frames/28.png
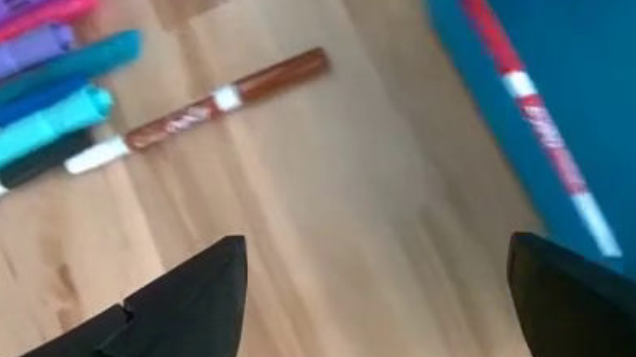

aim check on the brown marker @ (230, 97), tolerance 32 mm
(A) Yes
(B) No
B
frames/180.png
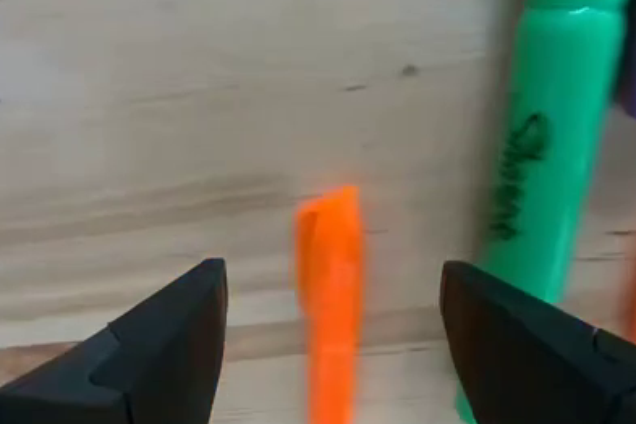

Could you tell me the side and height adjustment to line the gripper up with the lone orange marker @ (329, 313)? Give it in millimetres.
left by 3 mm / down by 8 mm
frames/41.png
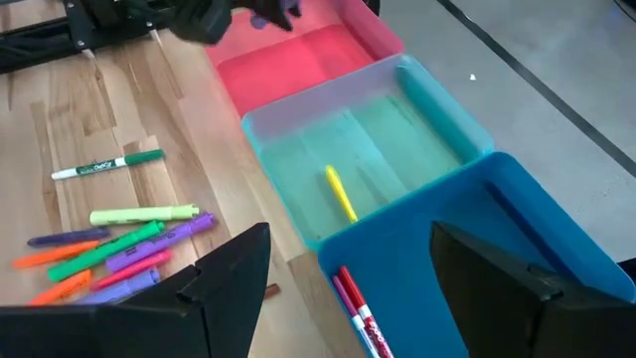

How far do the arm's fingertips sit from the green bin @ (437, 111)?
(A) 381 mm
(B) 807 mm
A
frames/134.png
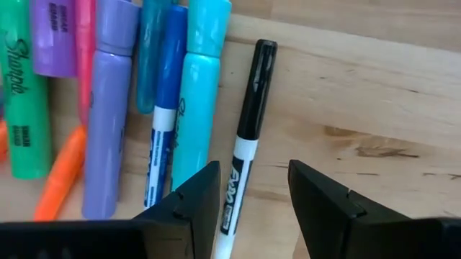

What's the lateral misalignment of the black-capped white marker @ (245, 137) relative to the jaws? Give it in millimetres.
left by 6 mm
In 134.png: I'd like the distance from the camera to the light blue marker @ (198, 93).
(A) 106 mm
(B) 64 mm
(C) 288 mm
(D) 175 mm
A
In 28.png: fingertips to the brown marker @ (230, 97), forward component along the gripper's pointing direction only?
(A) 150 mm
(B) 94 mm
A
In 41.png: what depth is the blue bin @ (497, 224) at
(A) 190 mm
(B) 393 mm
B
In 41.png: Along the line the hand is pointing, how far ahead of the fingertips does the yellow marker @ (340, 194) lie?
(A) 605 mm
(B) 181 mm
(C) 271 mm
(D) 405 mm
C
